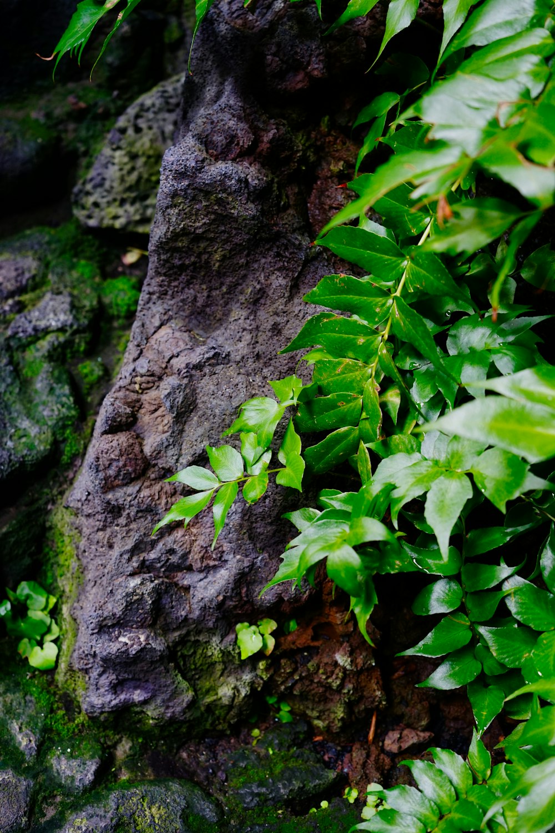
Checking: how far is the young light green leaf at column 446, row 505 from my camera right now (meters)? 0.698 m
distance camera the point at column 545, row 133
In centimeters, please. 56.9 cm
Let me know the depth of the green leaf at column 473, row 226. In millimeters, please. 605 mm
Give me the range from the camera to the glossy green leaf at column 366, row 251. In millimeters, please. 810 mm
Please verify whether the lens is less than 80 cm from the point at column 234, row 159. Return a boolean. false
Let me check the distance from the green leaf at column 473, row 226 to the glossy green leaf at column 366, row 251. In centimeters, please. 21.4 cm
